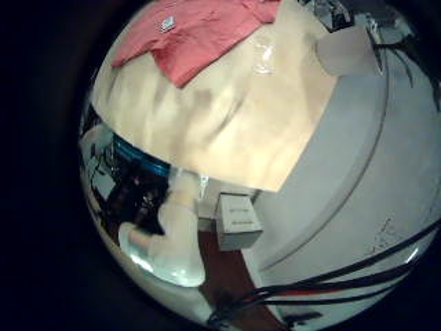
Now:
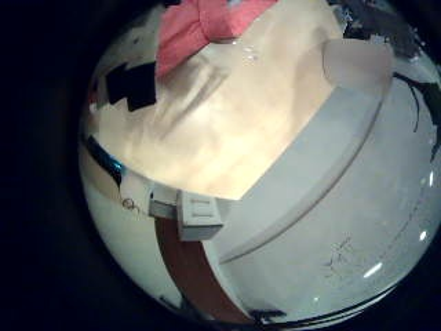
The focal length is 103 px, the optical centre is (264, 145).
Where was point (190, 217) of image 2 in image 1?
[230, 224]
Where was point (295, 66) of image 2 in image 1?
[298, 71]
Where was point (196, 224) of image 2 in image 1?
[236, 231]
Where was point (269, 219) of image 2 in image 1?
[308, 217]
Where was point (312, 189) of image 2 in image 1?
[345, 178]
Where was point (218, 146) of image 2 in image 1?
[257, 142]
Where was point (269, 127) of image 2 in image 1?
[292, 121]
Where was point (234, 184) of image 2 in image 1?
[272, 175]
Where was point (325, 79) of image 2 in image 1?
[327, 73]
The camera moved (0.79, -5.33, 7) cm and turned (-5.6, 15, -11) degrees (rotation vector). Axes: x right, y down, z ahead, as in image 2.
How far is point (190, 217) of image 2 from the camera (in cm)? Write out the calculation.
Same point in image 1: (230, 224)
Lens distortion: too large to triangulate
Depth ~ 67.4 cm
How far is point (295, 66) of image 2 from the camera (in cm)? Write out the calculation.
Same point in image 1: (298, 71)
Lens distortion: too large to triangulate
Depth ~ 20.8 cm
